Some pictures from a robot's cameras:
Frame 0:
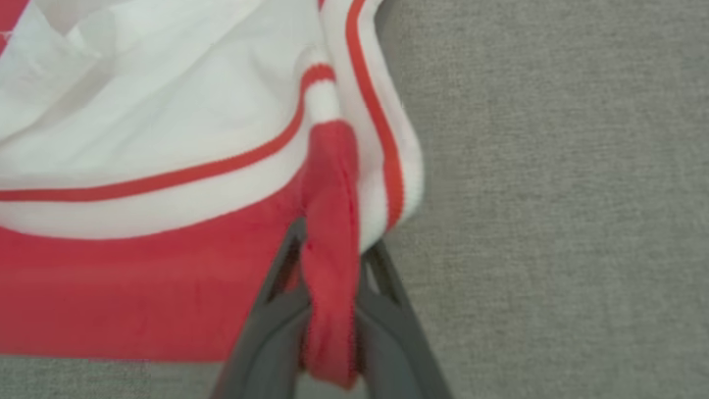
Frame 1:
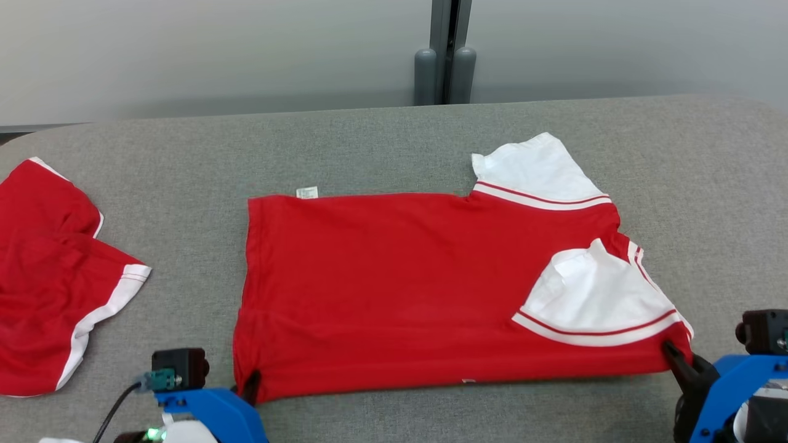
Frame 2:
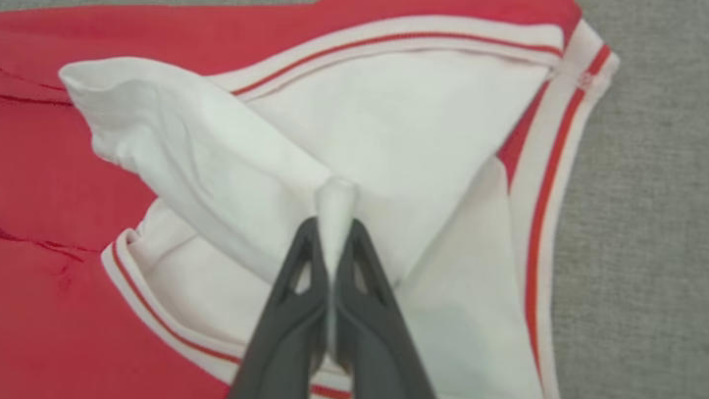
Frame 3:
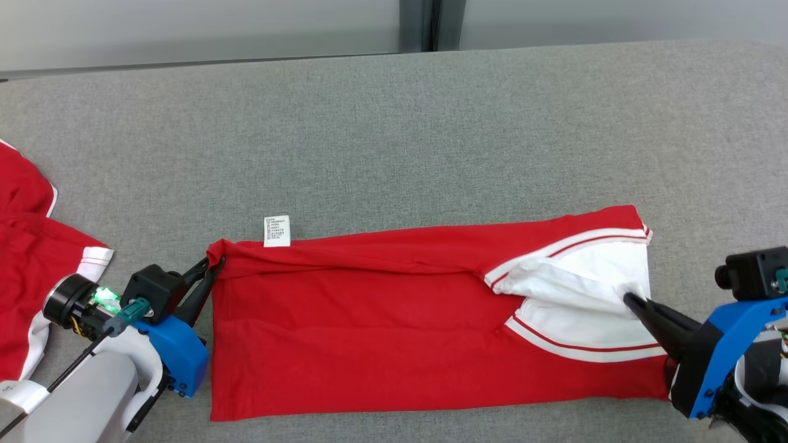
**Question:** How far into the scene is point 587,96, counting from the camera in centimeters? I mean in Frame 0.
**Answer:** 17.2

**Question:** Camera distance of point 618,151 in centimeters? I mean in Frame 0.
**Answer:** 16.6

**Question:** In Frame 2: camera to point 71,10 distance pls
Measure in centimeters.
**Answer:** 21.1

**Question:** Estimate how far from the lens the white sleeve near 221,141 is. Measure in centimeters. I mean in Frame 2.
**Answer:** 13.9

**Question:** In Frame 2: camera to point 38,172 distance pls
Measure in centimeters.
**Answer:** 19.9

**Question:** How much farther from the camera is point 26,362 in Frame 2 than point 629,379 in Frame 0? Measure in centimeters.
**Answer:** 2.8

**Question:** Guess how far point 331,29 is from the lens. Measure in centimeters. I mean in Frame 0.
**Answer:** 16.5

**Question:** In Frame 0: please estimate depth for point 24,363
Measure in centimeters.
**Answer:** 16.2

